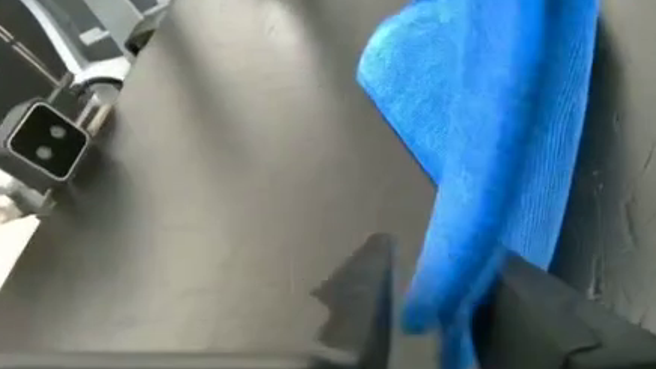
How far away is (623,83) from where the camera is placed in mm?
203

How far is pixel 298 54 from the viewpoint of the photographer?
1.065 ft

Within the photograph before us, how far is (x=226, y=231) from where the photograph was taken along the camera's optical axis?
0.263 meters

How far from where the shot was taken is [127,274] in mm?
278

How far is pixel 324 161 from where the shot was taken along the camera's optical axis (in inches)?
10.18

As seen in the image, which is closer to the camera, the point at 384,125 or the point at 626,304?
the point at 626,304

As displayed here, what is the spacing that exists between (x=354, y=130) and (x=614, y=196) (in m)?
0.131

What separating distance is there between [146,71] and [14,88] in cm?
235.9

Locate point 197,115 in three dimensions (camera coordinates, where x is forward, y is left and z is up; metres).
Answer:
(0.337, 0.086, 0.046)

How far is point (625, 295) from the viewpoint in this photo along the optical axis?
15.8 cm

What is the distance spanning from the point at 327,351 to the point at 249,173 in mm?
227

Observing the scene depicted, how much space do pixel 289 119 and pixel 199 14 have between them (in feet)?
0.629

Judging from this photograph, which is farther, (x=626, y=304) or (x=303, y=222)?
(x=303, y=222)

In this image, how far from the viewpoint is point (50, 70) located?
2463mm

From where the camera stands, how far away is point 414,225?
212 mm

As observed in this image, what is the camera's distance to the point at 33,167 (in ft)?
1.120

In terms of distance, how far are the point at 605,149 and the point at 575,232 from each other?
1.57 inches

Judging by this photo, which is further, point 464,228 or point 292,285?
point 292,285

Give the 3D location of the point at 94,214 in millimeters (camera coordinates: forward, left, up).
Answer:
(324, 146, -19)

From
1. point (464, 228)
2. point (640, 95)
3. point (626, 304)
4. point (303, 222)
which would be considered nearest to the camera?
point (464, 228)

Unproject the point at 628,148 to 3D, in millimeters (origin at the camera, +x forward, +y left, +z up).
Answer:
(186, -121, 14)

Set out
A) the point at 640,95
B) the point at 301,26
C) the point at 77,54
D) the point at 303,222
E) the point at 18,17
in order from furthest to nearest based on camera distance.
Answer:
the point at 18,17 → the point at 77,54 → the point at 301,26 → the point at 303,222 → the point at 640,95

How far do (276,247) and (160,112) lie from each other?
173 millimetres
